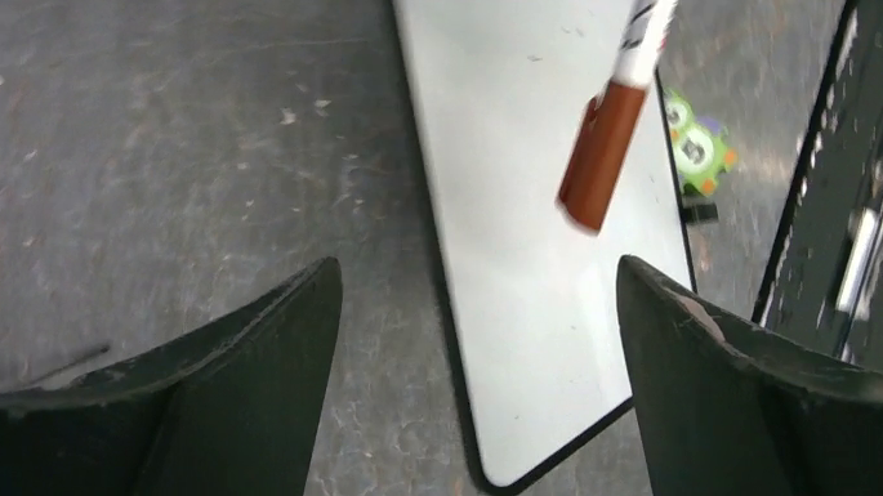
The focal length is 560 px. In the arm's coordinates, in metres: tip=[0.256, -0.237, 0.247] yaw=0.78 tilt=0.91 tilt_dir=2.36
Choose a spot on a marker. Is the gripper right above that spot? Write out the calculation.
Marker: pixel (614, 108)
Spot straight below the gripper: (482, 249)
Error right in the image ≈ 0.036 m
Error up in the image ≈ 0.042 m
Image right, in the arm's axes = (cos(yaw), sin(yaw)) = (cos(0.78), sin(0.78)) = (0.711, 0.703)
Image up, in the arm's axes = (-sin(yaw), cos(yaw)) = (-0.703, 0.711)
Move = error right × image right + error up × image up = 0.036 × (0.711, 0.703) + 0.042 × (-0.703, 0.711) = (-0.004, 0.055) m
Target = tip + move = (0.256, -0.237) + (-0.004, 0.055) = (0.252, -0.182) m
Distance to move = √((-0.004)² + 0.055²) = 0.055 m
Lined up (within 0.02 m)? 0.055 ≥ 0.02, so no
